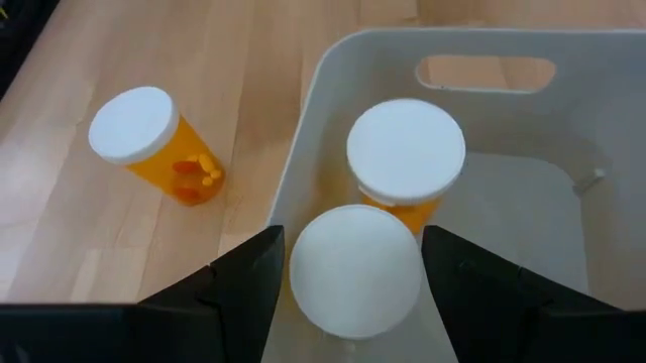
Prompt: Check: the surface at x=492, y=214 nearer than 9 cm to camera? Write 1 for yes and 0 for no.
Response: 0

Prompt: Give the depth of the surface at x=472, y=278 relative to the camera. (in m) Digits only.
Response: 0.078

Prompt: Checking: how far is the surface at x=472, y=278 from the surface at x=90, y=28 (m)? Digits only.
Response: 0.400

